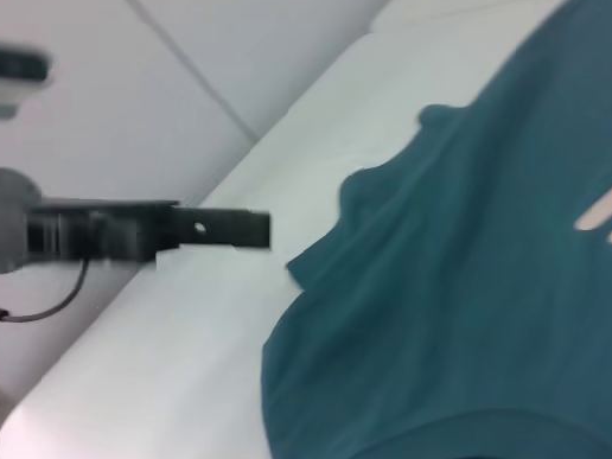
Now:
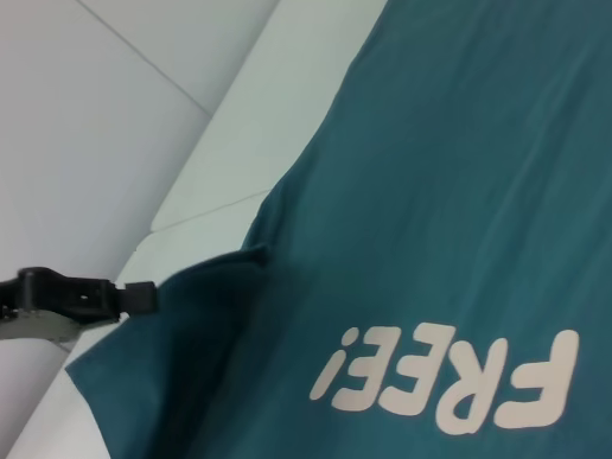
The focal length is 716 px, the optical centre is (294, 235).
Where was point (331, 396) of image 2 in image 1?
[609, 229]
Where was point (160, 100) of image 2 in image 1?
out of view
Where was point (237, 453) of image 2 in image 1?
[462, 267]
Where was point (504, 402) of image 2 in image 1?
out of view
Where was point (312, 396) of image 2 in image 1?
[578, 226]
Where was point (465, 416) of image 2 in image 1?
out of view
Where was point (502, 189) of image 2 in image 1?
out of view
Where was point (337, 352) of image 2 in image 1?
out of view
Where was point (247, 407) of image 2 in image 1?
[480, 223]
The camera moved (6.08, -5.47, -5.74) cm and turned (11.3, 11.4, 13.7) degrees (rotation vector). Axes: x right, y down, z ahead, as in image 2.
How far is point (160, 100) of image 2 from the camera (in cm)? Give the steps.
Same point in image 1: out of view, so can't triangulate
Depth by eye ≈ 102.1 cm
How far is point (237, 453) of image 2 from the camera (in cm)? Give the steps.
Same point in image 1: (462, 267)
Lens distortion: small
With the camera's turn undone = (462, 267) rotated by (-11.3, -11.4, -13.7) degrees = (339, 384)
Disparity in x = 339 − 237 = 102 px
Pixels from centre = 339 − 294 = 45 px
Depth = (focal length × move right − pixels from centre × move ahead) / disparity = (716 × 6.08 − 45 × (-5.74)) / 102 = (4353.28 − (-258.3)) / 102 = 4611.58 / 102 = 45.2 cm
